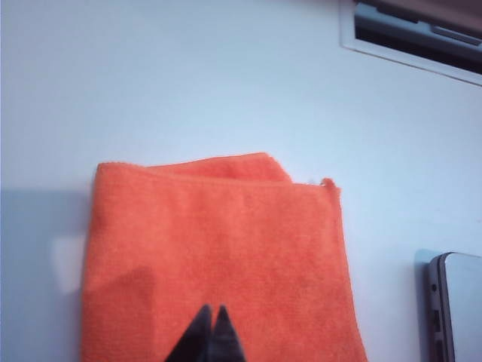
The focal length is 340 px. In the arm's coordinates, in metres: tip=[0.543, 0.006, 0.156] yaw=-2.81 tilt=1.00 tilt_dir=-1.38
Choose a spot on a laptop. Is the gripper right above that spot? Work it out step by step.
Laptop: at (455, 306)
Where the gripper would land: (186, 339)
Offset right in the picture ~ 0.163 m
Offset up in the picture ~ 0.022 m
Picture right, in the arm's axes = (cos(yaw), sin(yaw)) = (cos(-2.81), sin(-2.81)) = (-0.946, -0.326)
Picture up, in the arm's axes = (-sin(yaw), cos(yaw)) = (0.326, -0.946)
Move = offset right * picture right + offset up * picture up = 0.163 * (-0.946, -0.326) + 0.022 * (0.326, -0.946) = (-0.147, -0.074) m
New position = tip + move = (0.543, 0.006) + (-0.147, -0.074) = (0.396, -0.068) m
Distance to move = sqrt((-0.147)**2 + (-0.074)**2) = 0.165 m
Lined up (within 0.02 m)? 0.165 >= 0.02, so no
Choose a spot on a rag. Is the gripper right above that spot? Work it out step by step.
Rag: at (214, 260)
Where the gripper would land: (186, 339)
Offset right in the picture ~ 0.011 m
Offset up in the picture ~ 0.041 m
Picture right, in the arm's axes = (cos(yaw), sin(yaw)) = (cos(-2.81), sin(-2.81)) = (-0.946, -0.326)
Picture up, in the arm's axes = (-sin(yaw), cos(yaw)) = (0.326, -0.946)
Move = offset right * picture right + offset up * picture up = 0.011 * (-0.946, -0.326) + 0.041 * (0.326, -0.946) = (0.003, -0.042) m
New position = tip + move = (0.543, 0.006) + (0.003, -0.042) = (0.546, -0.036) m
Distance to move = sqrt(0.003**2 + (-0.042)**2) = 0.042 m
Lined up (within 0.02 m)? 0.042 >= 0.02, so no
